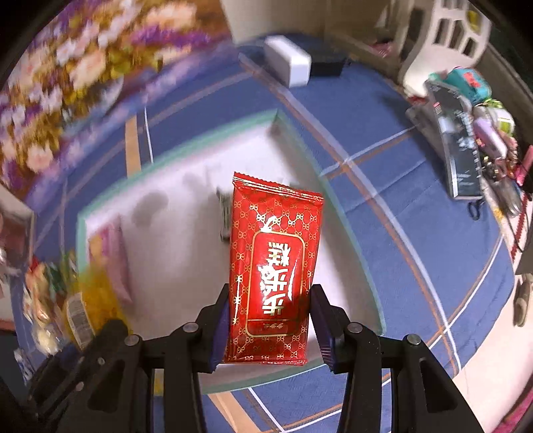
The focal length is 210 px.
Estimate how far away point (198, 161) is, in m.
0.212
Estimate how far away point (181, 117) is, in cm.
24.3
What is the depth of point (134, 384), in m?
0.041
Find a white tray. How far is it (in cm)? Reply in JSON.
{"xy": [178, 259], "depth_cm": 18.9}
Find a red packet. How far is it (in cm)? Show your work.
Position in the image: (276, 220)
Opposite edges: (230, 267), (313, 271)
Size in the image = sqrt((313 - 230)^2 + (271 - 267)^2) = 83 px
Actual size: about 4.7 cm
Distance from the camera = focal length * actual size / size in the image = 210 * 4.7 / 83 = 11.9 cm
